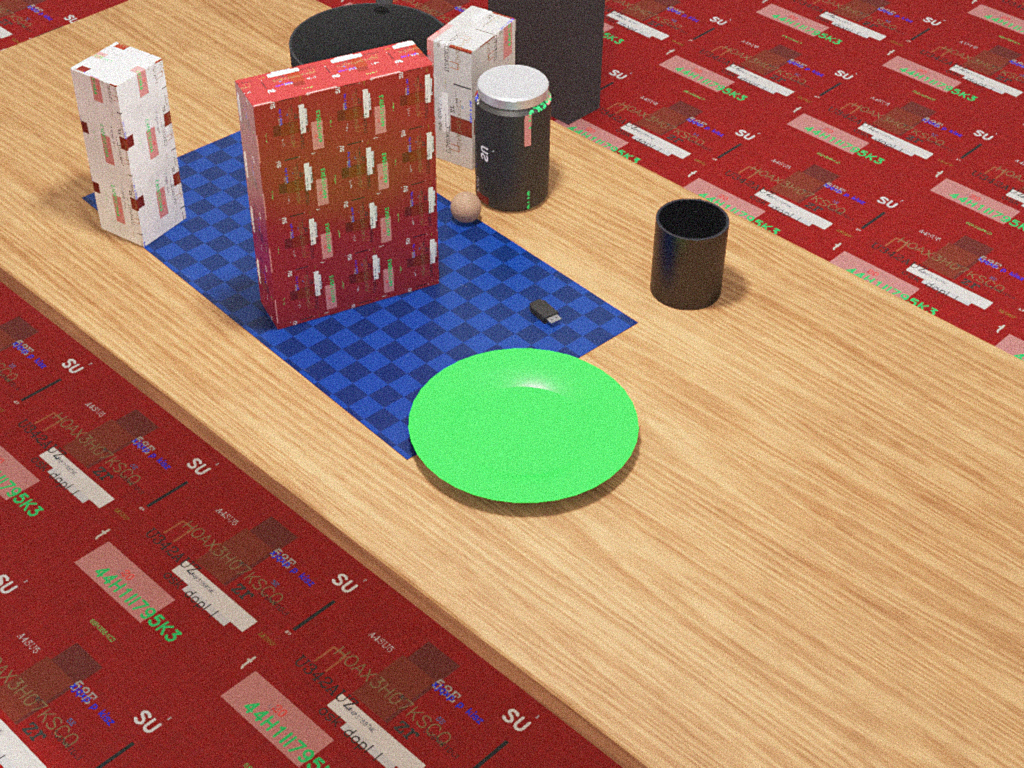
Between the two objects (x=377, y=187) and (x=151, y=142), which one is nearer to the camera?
(x=377, y=187)

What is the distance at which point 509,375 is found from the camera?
162.5cm

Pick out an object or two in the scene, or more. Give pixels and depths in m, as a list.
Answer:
- ball (465, 207): 1.822 m
- box (461, 73): 1.856 m

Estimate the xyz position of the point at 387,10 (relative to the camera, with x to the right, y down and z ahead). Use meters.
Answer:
(-0.160, -0.480, 2.020)

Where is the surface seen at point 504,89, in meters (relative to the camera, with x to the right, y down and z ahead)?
(-0.009, -0.334, 1.783)

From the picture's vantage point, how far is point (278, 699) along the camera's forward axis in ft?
6.882

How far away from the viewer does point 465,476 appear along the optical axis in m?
1.505

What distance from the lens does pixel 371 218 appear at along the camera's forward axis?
165.9 cm

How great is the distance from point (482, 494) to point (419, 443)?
0.095 meters

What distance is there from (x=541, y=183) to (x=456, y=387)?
1.174 feet

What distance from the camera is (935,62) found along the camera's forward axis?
3422 millimetres

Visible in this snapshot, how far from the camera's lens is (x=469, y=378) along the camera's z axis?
1617 mm

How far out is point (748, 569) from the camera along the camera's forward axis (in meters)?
1.435

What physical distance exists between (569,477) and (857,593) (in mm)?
290

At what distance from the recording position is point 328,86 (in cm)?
154.1

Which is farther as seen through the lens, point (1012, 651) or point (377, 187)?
point (377, 187)

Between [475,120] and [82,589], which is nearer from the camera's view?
[475,120]

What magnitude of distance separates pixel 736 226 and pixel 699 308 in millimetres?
170
